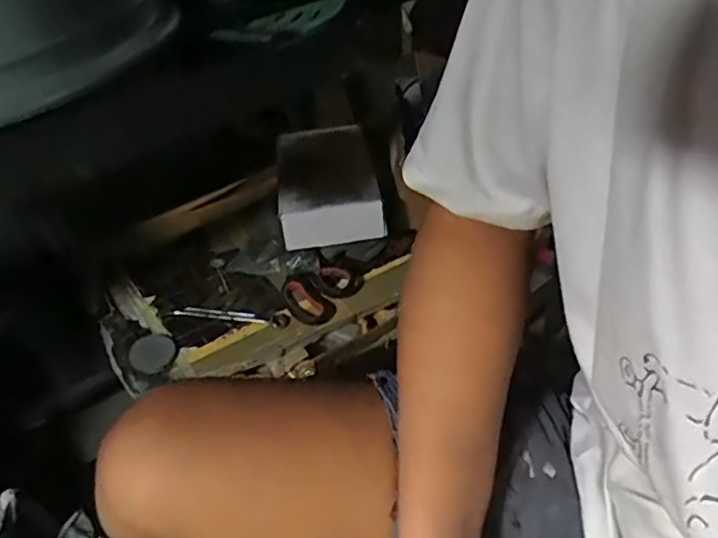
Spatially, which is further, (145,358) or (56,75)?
(145,358)

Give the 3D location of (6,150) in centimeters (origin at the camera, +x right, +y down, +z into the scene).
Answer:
(-22.7, -7.7, 39.5)

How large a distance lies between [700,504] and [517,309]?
0.564 feet

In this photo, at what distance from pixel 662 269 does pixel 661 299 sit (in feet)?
0.043

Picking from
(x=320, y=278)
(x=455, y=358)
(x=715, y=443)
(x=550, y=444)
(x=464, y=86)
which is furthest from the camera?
(x=320, y=278)

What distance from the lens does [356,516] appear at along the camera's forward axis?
0.394 metres

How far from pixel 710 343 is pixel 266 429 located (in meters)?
0.265

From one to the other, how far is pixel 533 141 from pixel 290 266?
45.8cm

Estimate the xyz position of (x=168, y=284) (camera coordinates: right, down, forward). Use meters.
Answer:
(-0.231, 0.019, 0.748)

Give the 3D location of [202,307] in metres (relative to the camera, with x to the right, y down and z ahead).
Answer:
(-0.186, 0.045, 0.730)

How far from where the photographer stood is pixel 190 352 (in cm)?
68.0

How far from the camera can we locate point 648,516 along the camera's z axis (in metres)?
0.356

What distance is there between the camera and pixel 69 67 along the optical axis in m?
0.469

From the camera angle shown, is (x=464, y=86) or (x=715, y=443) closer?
(x=715, y=443)

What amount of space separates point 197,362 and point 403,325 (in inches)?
13.71

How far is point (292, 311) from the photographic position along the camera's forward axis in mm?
729

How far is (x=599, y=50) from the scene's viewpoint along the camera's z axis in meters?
0.265

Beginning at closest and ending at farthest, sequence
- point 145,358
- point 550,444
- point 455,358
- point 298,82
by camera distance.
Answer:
1. point 455,358
2. point 550,444
3. point 145,358
4. point 298,82

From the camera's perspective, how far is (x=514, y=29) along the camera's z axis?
0.323 m

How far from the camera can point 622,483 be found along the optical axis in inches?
15.22

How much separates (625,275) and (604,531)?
0.720ft

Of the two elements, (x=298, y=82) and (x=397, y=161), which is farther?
(x=298, y=82)

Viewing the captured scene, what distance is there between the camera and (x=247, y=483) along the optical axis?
38.0cm
